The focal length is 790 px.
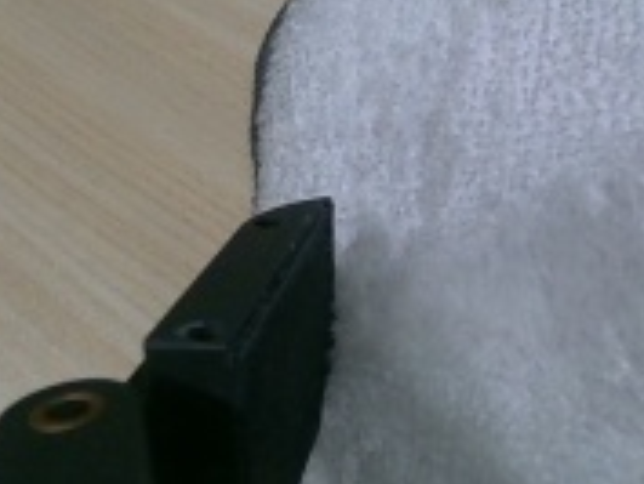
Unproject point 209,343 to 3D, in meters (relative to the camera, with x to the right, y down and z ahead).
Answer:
(-0.009, 0.008, 0.070)

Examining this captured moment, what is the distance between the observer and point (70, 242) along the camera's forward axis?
0.482ft

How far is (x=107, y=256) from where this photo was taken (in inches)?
5.67

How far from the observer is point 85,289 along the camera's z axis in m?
0.14

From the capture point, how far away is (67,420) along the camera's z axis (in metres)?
0.07

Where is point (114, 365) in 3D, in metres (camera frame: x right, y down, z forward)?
(-0.032, 0.019, 0.136)

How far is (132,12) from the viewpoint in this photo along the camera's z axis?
162mm

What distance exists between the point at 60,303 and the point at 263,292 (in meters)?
0.08

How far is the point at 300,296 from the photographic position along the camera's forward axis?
3.36 inches

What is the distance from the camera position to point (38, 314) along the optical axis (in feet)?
0.47

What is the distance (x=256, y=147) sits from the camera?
0.12 meters

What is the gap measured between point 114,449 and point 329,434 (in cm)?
3.6

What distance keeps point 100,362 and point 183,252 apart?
21 mm

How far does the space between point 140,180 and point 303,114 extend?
43mm

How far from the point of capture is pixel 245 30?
0.15 m

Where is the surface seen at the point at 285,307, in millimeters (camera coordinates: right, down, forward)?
(-3, 6, 80)

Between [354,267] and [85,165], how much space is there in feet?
0.23

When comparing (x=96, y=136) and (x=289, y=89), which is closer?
(x=289, y=89)
